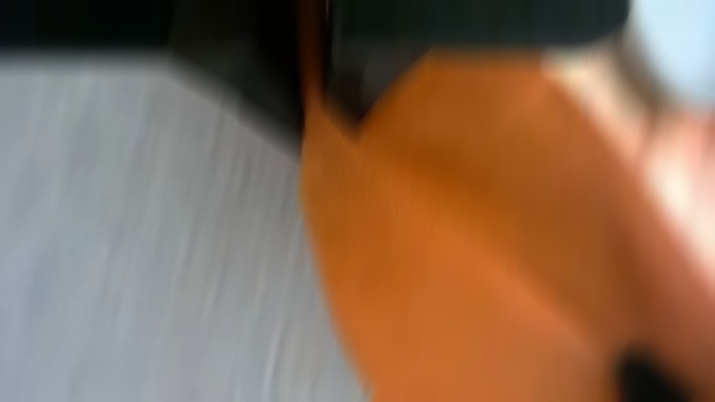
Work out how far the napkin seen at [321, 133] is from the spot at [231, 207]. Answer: ~9.0 centimeters
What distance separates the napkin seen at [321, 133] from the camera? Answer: ~8.9 centimeters
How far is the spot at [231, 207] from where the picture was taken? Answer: ~16.3 centimeters
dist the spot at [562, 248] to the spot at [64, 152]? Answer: ~18.9 centimeters
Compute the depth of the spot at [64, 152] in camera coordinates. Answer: ~14.0 centimeters
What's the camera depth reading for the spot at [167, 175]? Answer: ~15.4 centimeters
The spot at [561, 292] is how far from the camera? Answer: ~12.4 centimeters
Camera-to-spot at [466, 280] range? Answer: ~11.2 centimeters
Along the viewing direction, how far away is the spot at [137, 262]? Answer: ~14.9 centimeters
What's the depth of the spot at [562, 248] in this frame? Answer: ~12.4 centimeters
